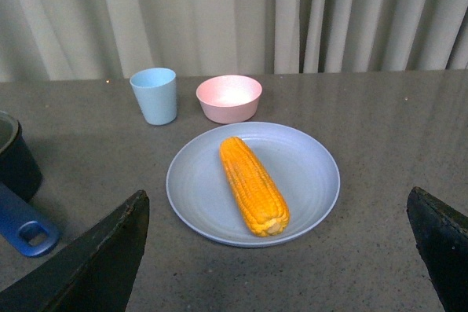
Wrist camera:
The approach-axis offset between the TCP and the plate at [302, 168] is 28.2 centimeters.
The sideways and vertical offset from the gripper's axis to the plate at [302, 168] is 6.4 centimeters right and 20.6 centimeters down.
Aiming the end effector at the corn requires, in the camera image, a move down.
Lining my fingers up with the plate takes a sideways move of 6.4 centimeters right.
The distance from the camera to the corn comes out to 34.8 centimeters.
